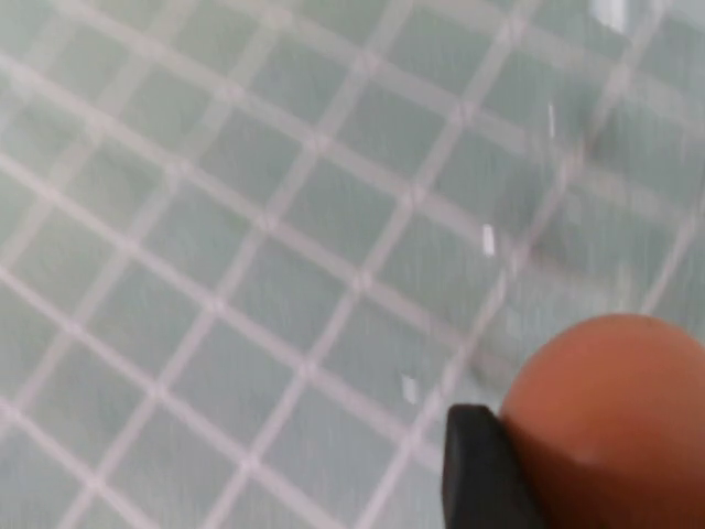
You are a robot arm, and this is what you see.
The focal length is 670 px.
Query: distance camera pixel column 78, row 46
(Unit: centimetres) Return JSON.
Result: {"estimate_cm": 32.3}
Query: Tell me how far into the scene pixel column 475, row 205 sits, measured from the camera. (Unit: centimetres) Return JSON.
Result: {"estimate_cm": 26.9}
Query: Now find how far pixel column 266, row 282 is from pixel column 150, row 131. (Unit: centimetres) Return JSON.
Result: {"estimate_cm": 9.3}
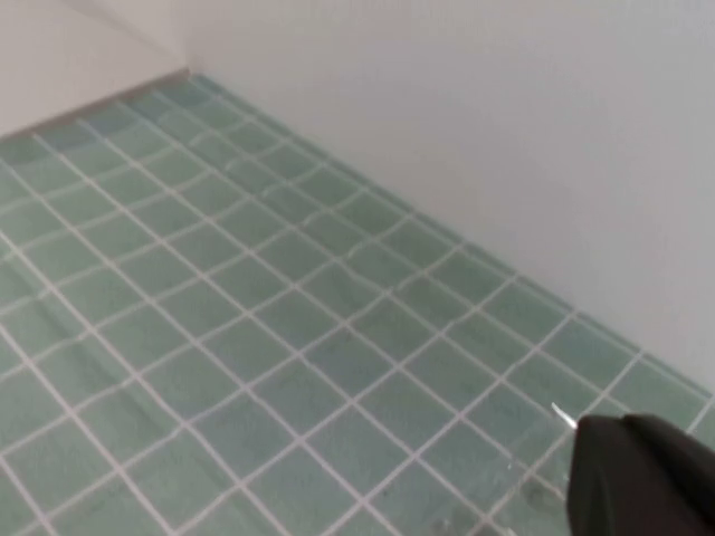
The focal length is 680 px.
Query: distance camera pixel column 335, row 204
(Unit: centimetres) Return JSON.
Result: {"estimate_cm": 52.5}
Query: Tell me how far into the scene pixel column 17, row 54 sits, measured from the camera. (Unit: centimetres) Return JSON.
Result: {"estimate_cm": 67.3}
Query: Now find how far pixel column 649, row 139 is from pixel column 17, row 54. (Unit: centimetres) Return JSON.
Result: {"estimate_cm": 59.8}
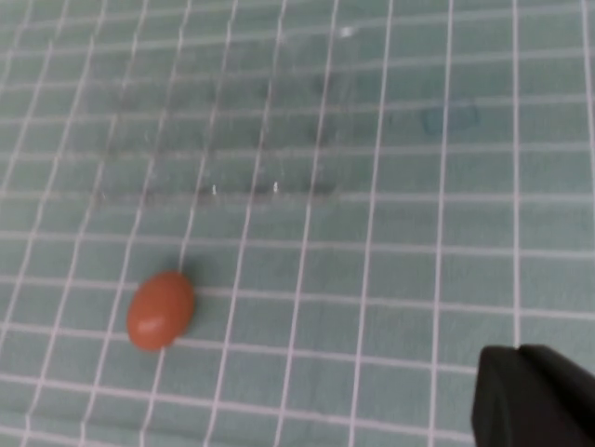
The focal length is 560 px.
Query: distance camera pixel column 530, row 305
(Unit: centimetres) Return JSON.
Result: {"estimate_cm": 34.9}
Query: Tell me how far into the scene pixel column 297, row 68 sits, measured from the camera. (Unit: centimetres) Return JSON.
Result: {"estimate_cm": 45.9}
Query: Now find how far pixel column 85, row 310 is from pixel column 466, row 327. (Unit: centimetres) Return JSON.
Result: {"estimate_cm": 28.1}
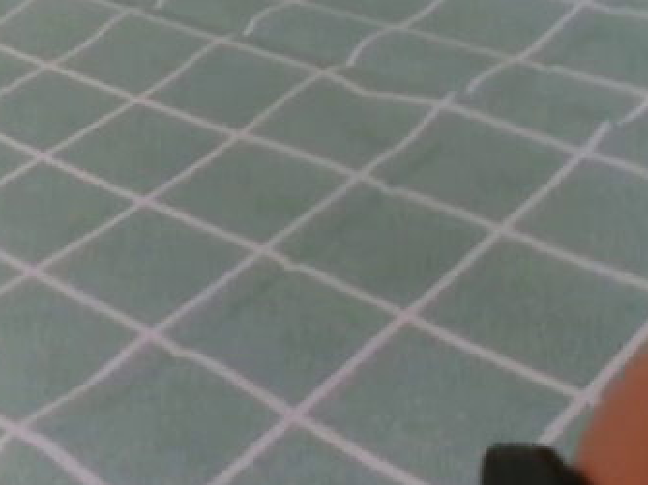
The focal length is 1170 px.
Query: distance camera pixel column 225, row 371
(Unit: centimetres) Return JSON.
Result: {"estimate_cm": 27.1}
Query: Tell me how far into the scene pixel column 629, row 337 sits, measured from the camera. (Unit: centimetres) Return JSON.
Result: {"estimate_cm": 26.2}
Query: Now find how far pixel column 438, row 89 is from pixel column 629, row 337. (Unit: centimetres) Return JSON.
Result: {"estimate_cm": 12.4}
